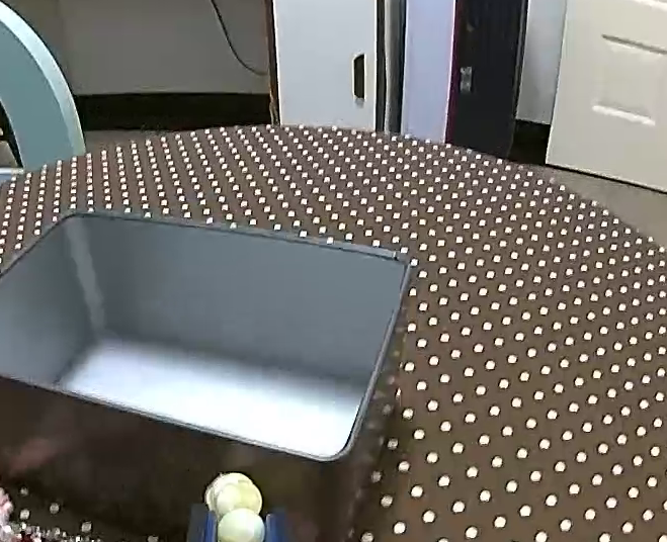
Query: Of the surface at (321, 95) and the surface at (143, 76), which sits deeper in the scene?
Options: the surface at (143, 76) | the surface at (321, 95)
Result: the surface at (143, 76)
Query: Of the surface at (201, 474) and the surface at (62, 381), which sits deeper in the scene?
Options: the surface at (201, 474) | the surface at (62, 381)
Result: the surface at (62, 381)
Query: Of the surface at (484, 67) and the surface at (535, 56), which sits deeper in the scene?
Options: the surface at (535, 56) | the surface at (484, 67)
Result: the surface at (535, 56)
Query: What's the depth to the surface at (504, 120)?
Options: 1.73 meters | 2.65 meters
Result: 1.73 meters
